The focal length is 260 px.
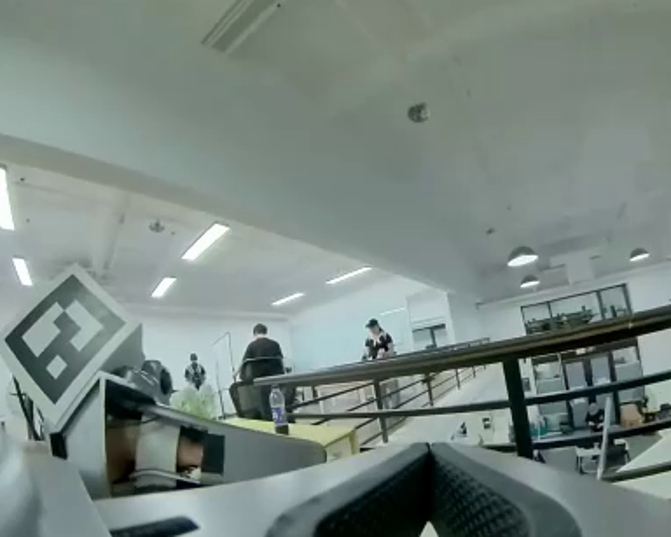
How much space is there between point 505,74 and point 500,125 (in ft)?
2.116

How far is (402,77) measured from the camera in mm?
2291

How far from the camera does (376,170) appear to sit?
320.9cm

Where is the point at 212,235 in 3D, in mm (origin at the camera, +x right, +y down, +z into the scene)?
(-1686, -471, 3740)

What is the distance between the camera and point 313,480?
66 millimetres

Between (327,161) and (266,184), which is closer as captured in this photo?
(266,184)

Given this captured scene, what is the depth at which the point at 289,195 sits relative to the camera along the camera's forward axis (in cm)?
243.6

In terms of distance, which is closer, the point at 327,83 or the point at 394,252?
the point at 327,83

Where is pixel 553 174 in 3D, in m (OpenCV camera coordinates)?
(3.006, -1.552, 2.951)

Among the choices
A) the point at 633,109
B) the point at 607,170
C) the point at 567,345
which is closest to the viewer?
the point at 567,345

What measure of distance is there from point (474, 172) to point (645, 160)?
2714 millimetres

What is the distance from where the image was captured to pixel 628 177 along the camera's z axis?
8.021 feet

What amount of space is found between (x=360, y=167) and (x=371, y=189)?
0.945ft

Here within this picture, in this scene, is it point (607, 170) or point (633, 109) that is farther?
point (607, 170)

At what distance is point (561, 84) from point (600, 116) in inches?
29.72

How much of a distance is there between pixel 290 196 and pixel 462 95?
1983 millimetres

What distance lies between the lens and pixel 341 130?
2883mm

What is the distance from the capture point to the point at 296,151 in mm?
2514

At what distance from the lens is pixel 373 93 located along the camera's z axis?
97.48 inches

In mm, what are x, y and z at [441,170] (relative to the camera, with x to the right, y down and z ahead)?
(1332, -1360, 3309)

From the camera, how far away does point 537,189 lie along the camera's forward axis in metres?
3.296

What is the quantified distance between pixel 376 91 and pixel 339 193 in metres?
1.079

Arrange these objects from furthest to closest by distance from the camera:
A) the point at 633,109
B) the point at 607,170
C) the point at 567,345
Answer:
the point at 607,170
the point at 633,109
the point at 567,345
